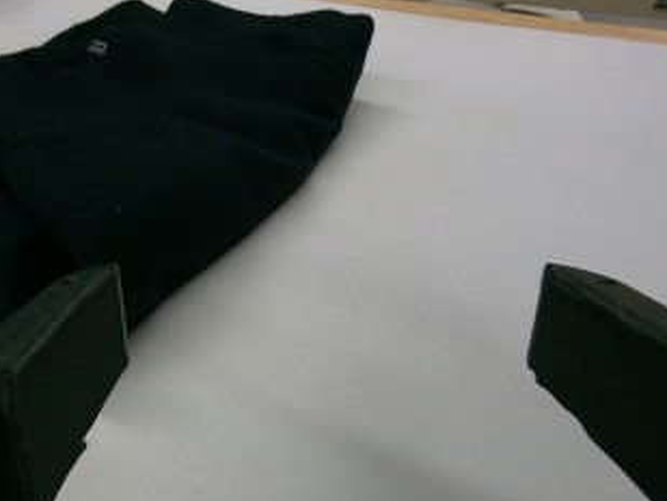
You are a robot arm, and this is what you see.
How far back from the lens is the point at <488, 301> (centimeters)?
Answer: 17.7 centimeters
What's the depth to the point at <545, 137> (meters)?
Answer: 0.256 meters
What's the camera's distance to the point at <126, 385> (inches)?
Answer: 5.8 inches
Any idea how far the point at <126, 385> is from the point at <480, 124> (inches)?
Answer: 8.7 inches
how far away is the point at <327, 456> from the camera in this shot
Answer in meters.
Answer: 0.135 meters
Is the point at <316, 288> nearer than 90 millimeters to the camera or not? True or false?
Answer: false
